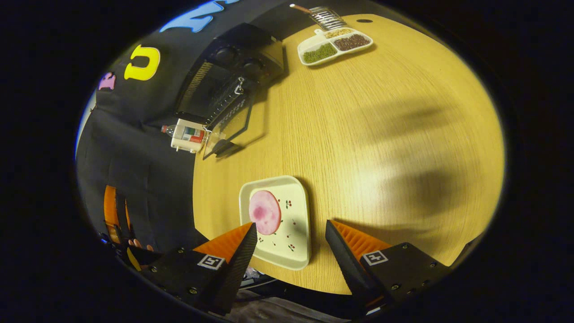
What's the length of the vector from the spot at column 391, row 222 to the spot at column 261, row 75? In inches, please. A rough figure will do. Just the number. 13
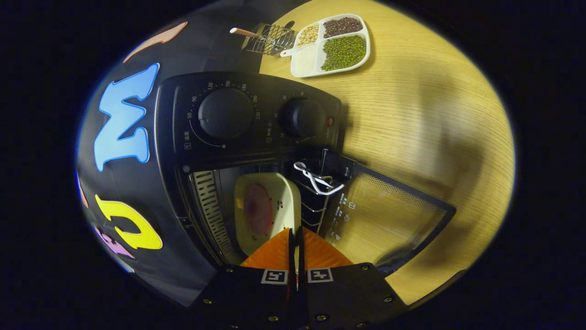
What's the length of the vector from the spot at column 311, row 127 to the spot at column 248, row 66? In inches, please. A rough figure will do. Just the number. 17
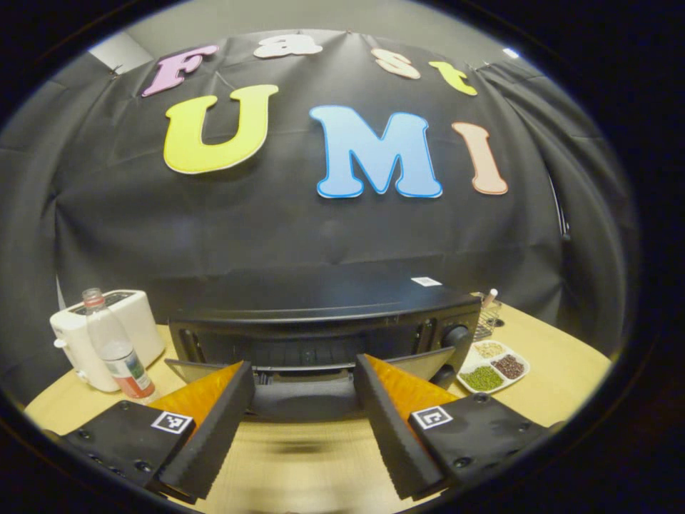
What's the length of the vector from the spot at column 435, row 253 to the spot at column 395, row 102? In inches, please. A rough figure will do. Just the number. 22
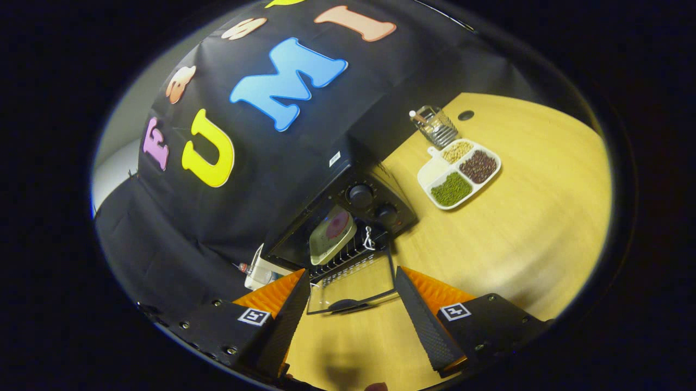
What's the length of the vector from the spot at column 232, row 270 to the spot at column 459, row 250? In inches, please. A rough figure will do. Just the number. 44
